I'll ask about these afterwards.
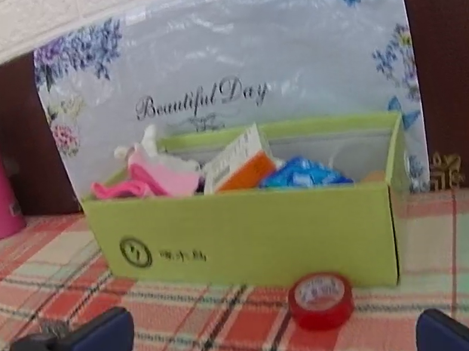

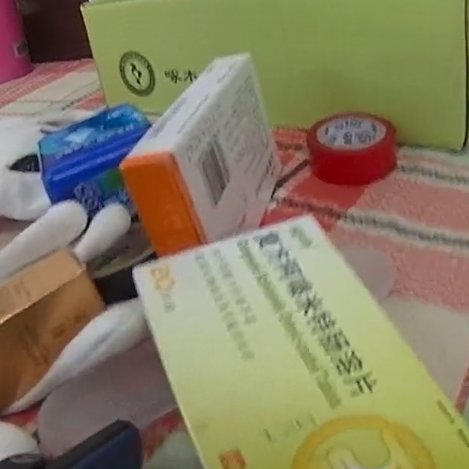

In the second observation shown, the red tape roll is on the right.
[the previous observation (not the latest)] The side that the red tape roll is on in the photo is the right.
